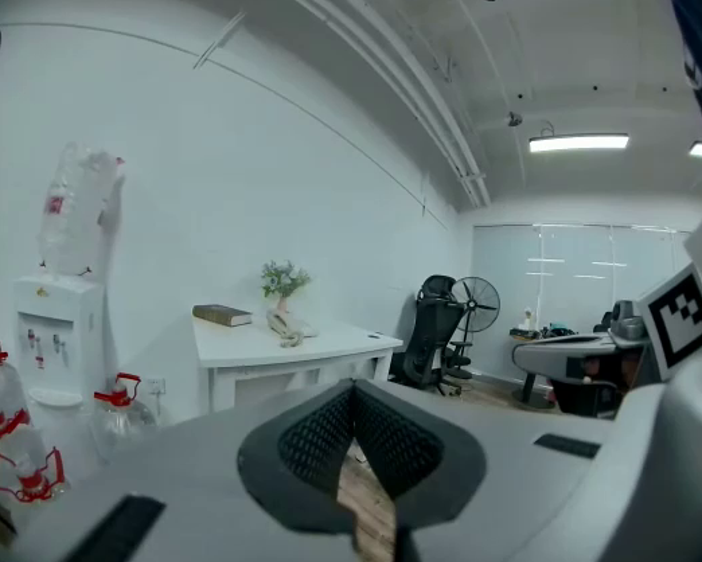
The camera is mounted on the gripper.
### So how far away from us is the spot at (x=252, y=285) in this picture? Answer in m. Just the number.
1.066

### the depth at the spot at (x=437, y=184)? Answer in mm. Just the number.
2759

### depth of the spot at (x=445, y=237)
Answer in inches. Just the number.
116.8

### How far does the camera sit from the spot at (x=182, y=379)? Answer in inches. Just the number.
31.6

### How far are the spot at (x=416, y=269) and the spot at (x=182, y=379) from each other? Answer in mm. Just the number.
2312

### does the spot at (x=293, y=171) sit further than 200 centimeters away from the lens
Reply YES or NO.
NO

